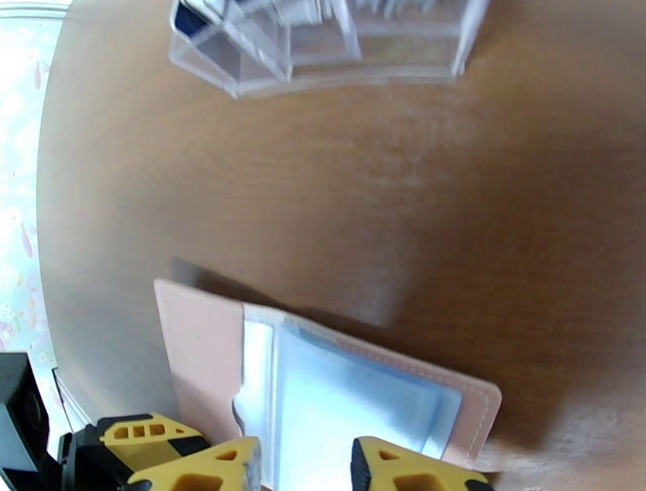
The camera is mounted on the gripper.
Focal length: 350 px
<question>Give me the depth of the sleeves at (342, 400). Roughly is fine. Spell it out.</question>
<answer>Eleven centimetres</answer>
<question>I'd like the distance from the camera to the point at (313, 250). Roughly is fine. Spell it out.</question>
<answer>Twelve centimetres</answer>
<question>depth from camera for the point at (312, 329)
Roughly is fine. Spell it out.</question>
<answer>Twelve centimetres</answer>
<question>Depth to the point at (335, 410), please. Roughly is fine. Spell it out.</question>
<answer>Twelve centimetres</answer>
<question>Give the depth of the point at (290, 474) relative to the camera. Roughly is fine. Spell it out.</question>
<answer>Thirteen centimetres</answer>
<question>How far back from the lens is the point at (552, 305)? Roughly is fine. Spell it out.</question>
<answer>Eight centimetres</answer>
